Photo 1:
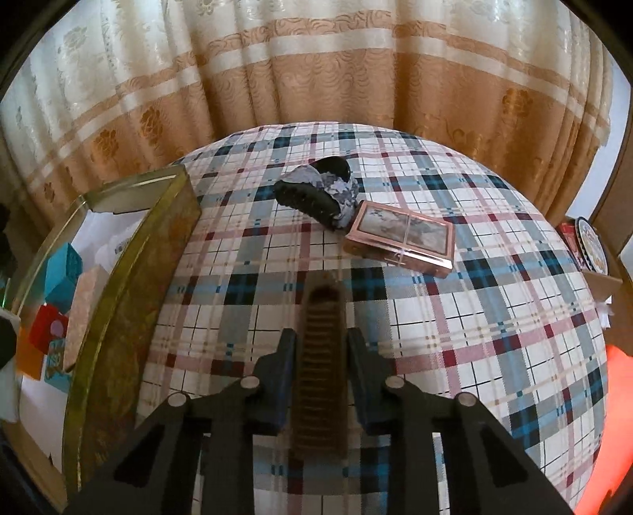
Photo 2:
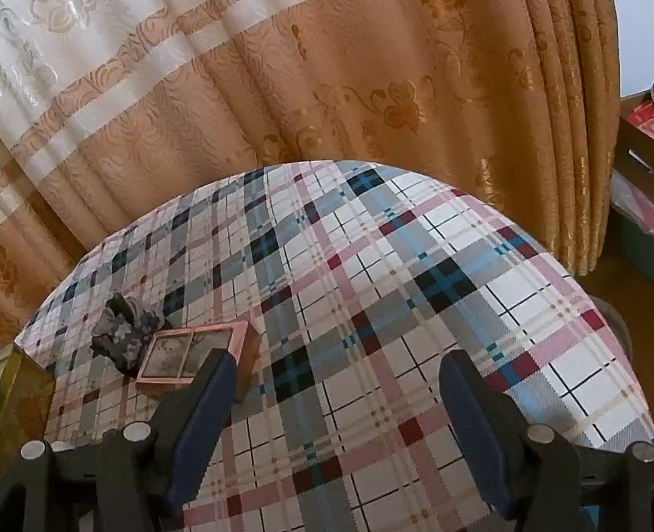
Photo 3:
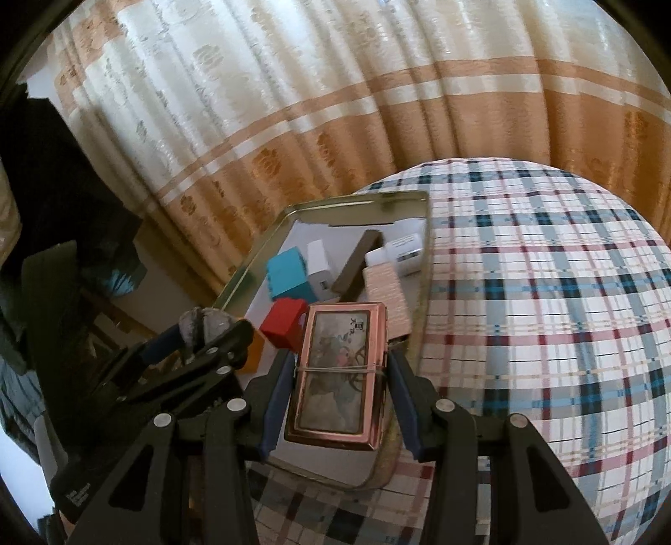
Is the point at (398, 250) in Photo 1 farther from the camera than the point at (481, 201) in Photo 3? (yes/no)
no
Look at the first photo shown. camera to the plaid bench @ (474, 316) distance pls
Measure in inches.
roughly 4.9 inches
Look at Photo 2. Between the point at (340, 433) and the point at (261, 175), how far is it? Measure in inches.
roughly 9.9 inches
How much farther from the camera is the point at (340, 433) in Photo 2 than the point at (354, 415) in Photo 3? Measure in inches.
1.8 inches
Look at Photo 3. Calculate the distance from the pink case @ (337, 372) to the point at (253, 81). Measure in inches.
roughly 26.4 inches
